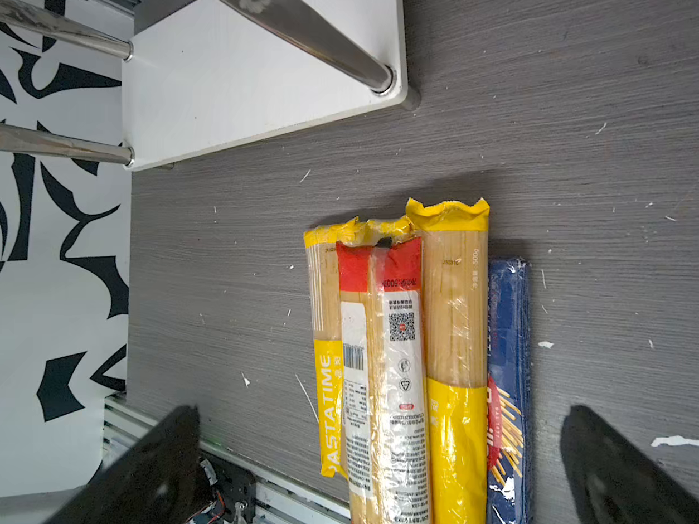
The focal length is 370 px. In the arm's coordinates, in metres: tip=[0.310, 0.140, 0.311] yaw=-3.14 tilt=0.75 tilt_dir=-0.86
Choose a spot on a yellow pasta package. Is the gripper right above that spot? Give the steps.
Yellow pasta package: pixel (454, 226)
Spot straight below the gripper: (559, 292)
Offset right in the image ≈ -0.081 m
Offset up in the image ≈ 0.057 m
Image right, in the arm's axes = (cos(yaw), sin(yaw)) = (cos(-3.14), sin(-3.14)) = (-1.000, -0.002)
Image up, in the arm's axes = (-sin(yaw), cos(yaw)) = (0.002, -1.000)
Move = offset right × image right + offset up × image up = -0.081 × (-1.000, -0.002) + 0.057 × (0.002, -1.000) = (0.081, -0.057) m
New position = tip + move = (0.310, 0.140) + (0.081, -0.057) = (0.391, 0.083) m
Length of the move = √(0.081² + (-0.057)²) = 0.099 m
Lined up (within 0.02 m)? 0.099 ≥ 0.02, so no
